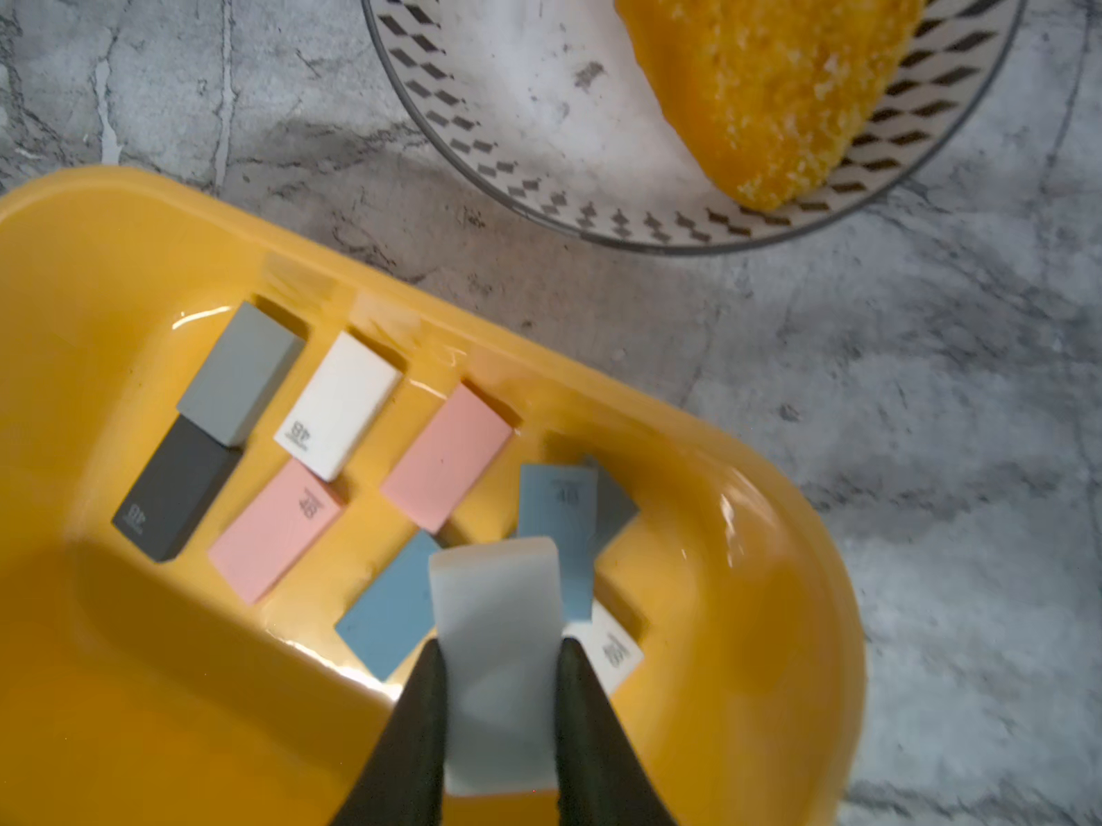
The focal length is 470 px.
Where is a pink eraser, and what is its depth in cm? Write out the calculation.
Pixel: (295, 507)
Endpoints: (227, 582), (320, 480)
Apparent span = sqrt((320 - 227)**2 + (582 - 480)**2) = 138 px
Real span ~ 4.6 cm
Depth = focal length * real span / apparent span = 470 * 4.6 / 138 = 15.7 cm
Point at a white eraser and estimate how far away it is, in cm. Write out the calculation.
Pixel: (347, 391)
Endpoints: (301, 461), (373, 350)
Apparent span = sqrt((373 - 301)**2 + (461 - 350)**2) = 132 px
Real span ~ 4.4 cm
Depth = focal length * real span / apparent span = 470 * 4.4 / 132 = 15.7 cm
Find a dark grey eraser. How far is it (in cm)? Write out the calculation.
Pixel: (254, 354)
Endpoints: (208, 356), (272, 396)
Apparent span = sqrt((272 - 208)**2 + (396 - 356)**2) = 75 px
Real span ~ 2.7 cm
Depth = focal length * real span / apparent span = 470 * 2.7 / 75 = 16.9 cm
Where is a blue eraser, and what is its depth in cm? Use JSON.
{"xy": [384, 625], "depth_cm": 15.7}
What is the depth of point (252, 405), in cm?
16.8
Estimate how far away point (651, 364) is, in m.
0.173
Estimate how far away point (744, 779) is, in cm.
11.8
